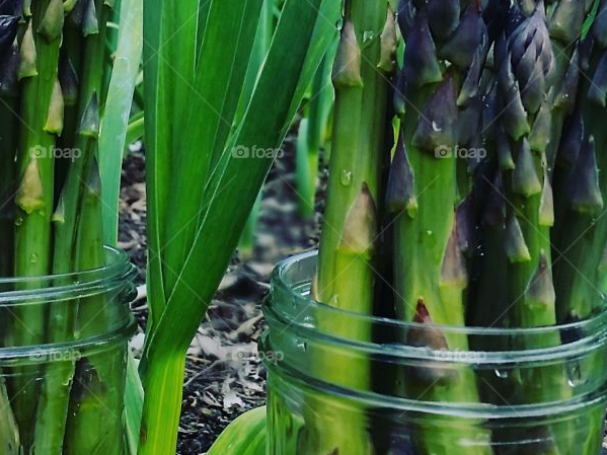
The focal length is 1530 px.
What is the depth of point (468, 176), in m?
0.356
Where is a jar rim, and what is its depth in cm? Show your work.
Position in the image: (428, 333)
Opposite edges: (264, 307), (605, 346)
Apparent size = √((605 - 264)² + (346 - 307)²) = 343 px
Real size ≈ 7.9 cm
Distance from the camera = focal length · real size / apparent size = 1530 · 7.9 / 343 = 35.2 cm
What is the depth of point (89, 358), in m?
0.387
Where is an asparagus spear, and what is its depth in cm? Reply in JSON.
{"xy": [353, 207], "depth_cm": 35.6}
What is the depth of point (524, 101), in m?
0.347
